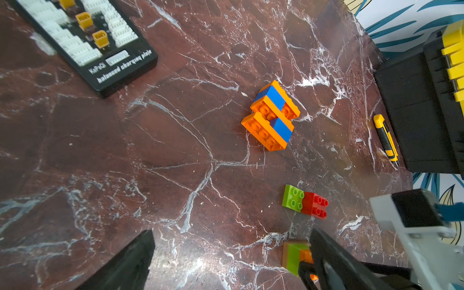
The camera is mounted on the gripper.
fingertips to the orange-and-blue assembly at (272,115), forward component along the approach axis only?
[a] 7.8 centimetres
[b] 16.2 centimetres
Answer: [b] 16.2 centimetres
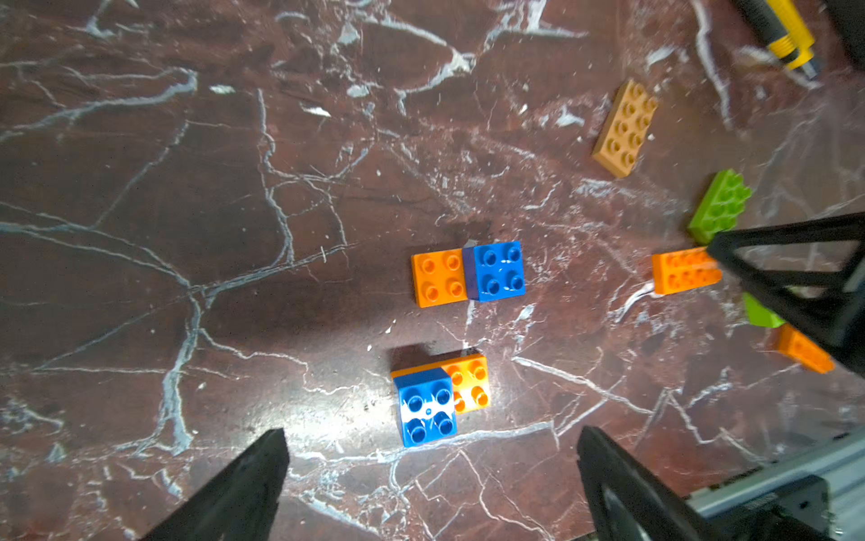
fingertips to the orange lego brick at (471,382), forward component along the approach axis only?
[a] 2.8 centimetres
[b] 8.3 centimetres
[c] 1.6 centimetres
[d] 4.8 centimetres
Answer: [b] 8.3 centimetres
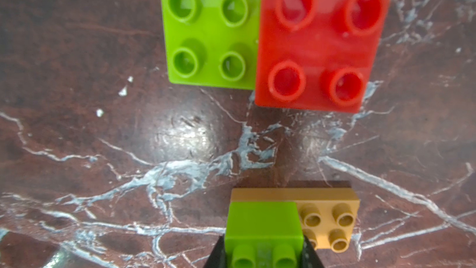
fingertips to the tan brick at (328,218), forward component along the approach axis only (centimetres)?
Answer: 0.9 centimetres
